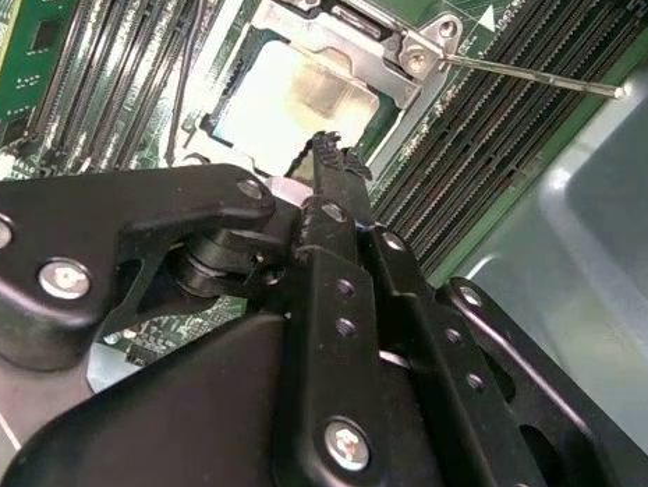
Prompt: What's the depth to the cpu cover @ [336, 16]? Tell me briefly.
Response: Close to 166mm.

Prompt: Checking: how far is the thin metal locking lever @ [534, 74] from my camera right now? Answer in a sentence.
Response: I'd estimate 183mm.

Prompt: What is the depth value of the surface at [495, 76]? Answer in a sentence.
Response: That's 183mm.

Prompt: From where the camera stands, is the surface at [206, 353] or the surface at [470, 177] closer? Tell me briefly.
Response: Going with the surface at [206, 353].

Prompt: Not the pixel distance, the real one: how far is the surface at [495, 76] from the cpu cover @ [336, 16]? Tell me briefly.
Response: Roughly 57mm in a straight line.

